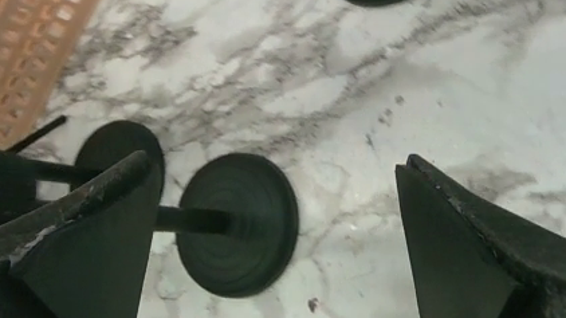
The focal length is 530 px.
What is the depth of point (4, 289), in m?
0.072
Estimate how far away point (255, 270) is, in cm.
38.1
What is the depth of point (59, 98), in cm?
56.4
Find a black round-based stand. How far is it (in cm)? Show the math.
Pixel: (234, 263)
Edges: (233, 297), (244, 154)
Apparent span = sqrt((244 - 233)^2 + (297 - 154)^2) = 143 px
True span: about 10.7 cm
Distance = focal length * true span / apparent span = 530 * 10.7 / 143 = 39.7 cm
